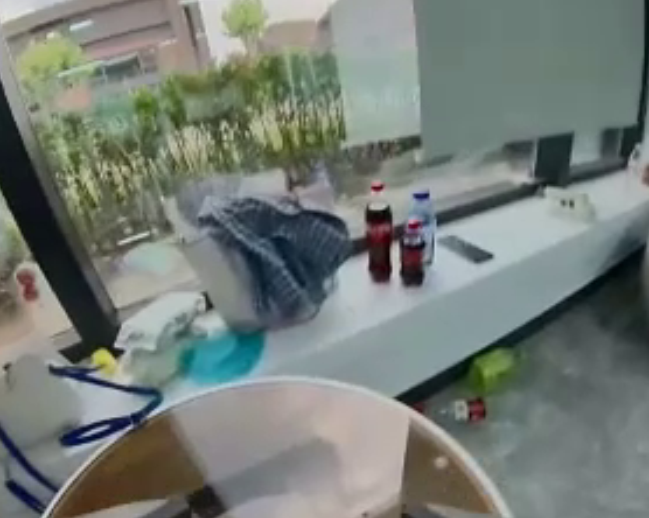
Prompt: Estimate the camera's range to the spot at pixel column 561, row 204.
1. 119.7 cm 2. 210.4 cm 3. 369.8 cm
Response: 1

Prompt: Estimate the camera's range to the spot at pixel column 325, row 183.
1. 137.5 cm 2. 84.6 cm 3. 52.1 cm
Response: 2

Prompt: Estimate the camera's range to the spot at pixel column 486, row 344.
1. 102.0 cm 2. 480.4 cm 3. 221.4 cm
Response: 1

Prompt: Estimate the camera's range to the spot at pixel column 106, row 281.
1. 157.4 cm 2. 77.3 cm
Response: 2

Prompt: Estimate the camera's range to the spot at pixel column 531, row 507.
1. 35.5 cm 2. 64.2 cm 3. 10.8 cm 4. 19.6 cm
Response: 2

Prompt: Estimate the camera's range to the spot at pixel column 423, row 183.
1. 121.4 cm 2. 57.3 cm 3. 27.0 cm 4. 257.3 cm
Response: 1

